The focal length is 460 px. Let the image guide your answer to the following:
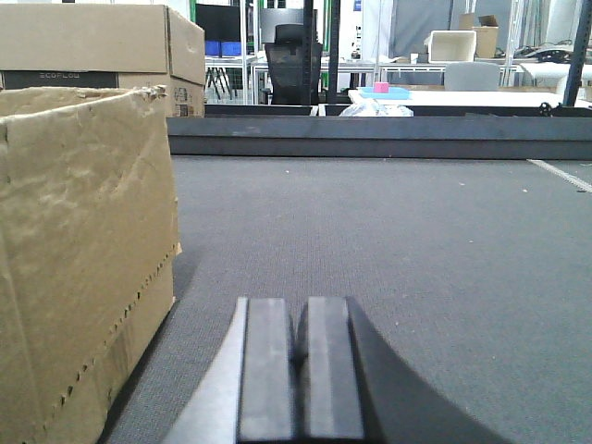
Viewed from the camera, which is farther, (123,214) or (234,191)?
(234,191)

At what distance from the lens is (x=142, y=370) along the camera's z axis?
1.121 ft

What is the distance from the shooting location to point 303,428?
7.5 cm

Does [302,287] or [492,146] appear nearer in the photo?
[302,287]

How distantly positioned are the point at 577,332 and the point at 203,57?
96.4cm

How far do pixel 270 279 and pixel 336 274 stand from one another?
2.73 inches

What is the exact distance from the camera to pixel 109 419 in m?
0.298

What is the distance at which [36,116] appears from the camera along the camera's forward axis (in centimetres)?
20.8

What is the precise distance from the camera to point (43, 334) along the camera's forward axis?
21.3cm

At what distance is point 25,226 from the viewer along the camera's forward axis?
0.199 meters

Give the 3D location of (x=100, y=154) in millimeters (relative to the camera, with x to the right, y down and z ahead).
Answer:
(-113, -32, 269)

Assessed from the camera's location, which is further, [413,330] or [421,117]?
[421,117]

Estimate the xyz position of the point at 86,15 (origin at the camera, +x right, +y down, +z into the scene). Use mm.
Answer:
(-383, -356, 851)

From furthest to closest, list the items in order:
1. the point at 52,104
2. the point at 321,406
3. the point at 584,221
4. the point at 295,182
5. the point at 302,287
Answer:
1. the point at 295,182
2. the point at 584,221
3. the point at 302,287
4. the point at 52,104
5. the point at 321,406

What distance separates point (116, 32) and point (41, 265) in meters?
0.772

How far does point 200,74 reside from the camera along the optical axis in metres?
1.078

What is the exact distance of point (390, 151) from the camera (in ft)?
3.039

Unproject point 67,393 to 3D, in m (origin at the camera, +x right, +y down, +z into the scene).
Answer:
(-0.116, 0.094, 0.235)

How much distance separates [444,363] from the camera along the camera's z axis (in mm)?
352

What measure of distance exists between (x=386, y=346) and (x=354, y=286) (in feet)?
1.215

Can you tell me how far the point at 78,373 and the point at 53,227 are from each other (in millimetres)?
83

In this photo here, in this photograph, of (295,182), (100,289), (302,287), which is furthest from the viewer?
(295,182)

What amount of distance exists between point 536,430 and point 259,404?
28.8 cm
